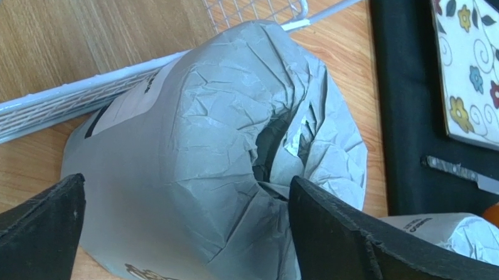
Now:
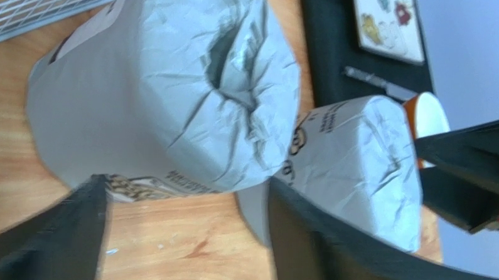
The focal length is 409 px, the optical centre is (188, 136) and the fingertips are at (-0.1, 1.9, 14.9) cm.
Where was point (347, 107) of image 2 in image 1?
[430, 227]
